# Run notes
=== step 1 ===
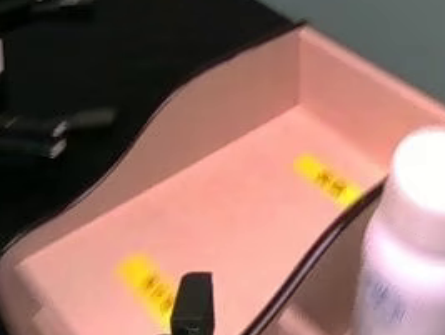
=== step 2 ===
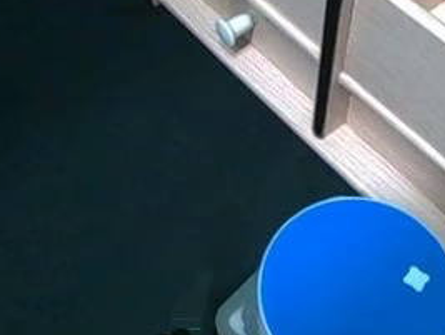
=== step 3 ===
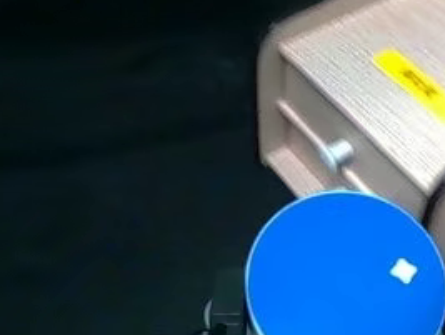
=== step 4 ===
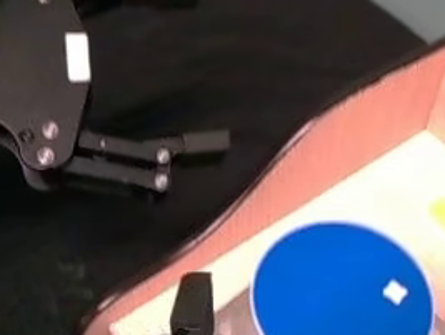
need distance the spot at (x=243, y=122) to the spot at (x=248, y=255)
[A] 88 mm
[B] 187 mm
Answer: [B] 187 mm
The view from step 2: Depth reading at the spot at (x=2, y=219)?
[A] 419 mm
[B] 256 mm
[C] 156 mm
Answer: [B] 256 mm
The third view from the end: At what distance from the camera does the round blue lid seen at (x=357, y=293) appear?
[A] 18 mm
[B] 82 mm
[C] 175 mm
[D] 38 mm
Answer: [C] 175 mm
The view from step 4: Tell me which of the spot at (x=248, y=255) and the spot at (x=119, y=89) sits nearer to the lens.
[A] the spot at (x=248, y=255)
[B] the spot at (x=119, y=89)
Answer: [A] the spot at (x=248, y=255)
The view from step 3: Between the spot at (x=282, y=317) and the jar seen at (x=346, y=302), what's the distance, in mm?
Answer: 15 mm
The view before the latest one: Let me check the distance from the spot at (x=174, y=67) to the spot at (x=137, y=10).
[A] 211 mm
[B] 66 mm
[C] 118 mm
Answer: [B] 66 mm
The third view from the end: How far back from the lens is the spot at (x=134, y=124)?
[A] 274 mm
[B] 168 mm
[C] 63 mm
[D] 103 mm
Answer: [A] 274 mm
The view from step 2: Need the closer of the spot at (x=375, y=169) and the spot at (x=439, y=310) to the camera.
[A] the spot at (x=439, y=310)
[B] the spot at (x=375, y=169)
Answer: [A] the spot at (x=439, y=310)
